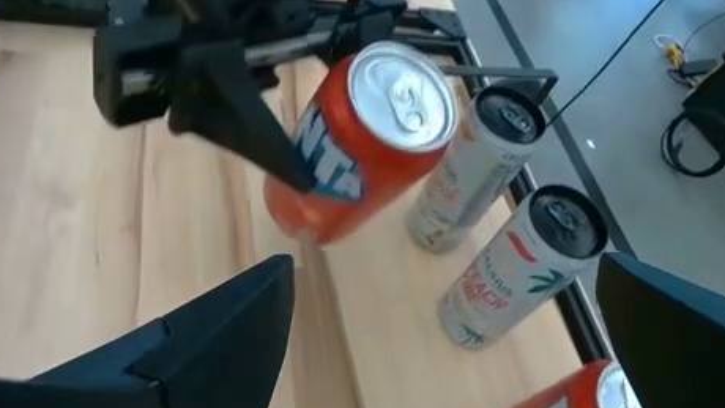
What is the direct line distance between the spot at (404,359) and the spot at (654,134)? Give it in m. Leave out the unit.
2.239
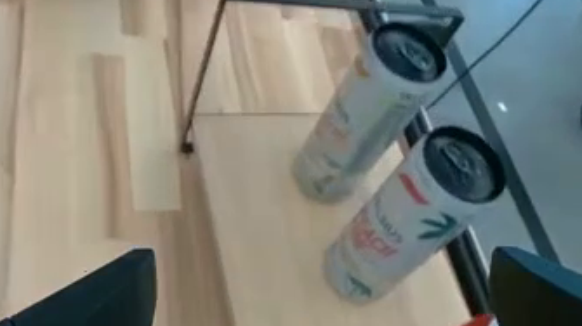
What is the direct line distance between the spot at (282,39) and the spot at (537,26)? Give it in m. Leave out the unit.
2.247
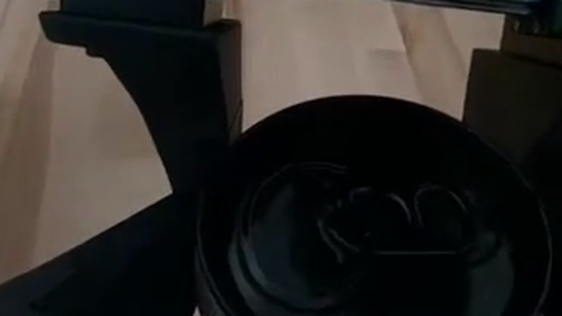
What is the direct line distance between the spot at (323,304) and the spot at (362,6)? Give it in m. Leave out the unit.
0.427
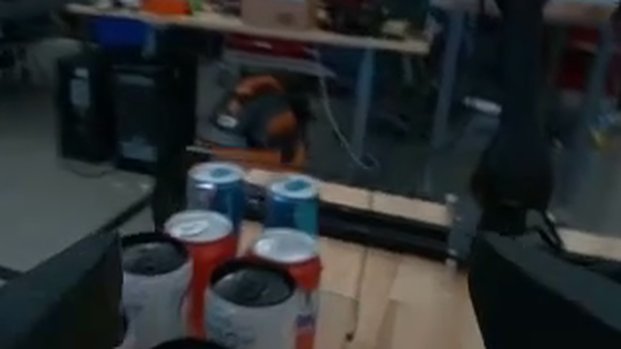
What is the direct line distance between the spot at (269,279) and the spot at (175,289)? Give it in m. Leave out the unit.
0.060
